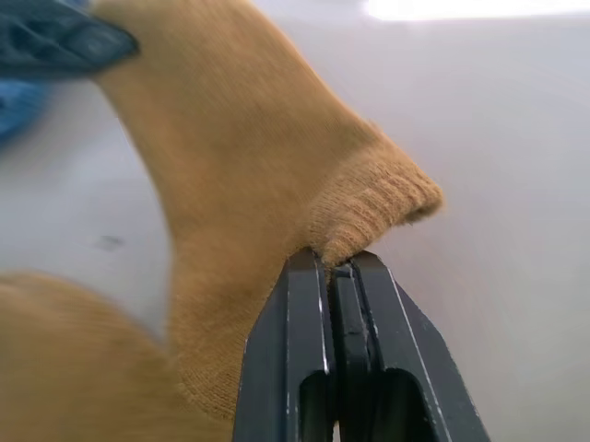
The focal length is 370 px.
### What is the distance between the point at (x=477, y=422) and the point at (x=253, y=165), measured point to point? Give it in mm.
96

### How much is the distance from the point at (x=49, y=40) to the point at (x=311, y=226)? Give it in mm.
126

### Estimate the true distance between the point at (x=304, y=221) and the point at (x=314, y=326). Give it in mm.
40

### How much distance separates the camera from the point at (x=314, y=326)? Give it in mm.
63

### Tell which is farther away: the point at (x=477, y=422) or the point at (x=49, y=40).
point at (x=49, y=40)

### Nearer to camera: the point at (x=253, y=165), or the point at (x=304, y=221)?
point at (x=304, y=221)

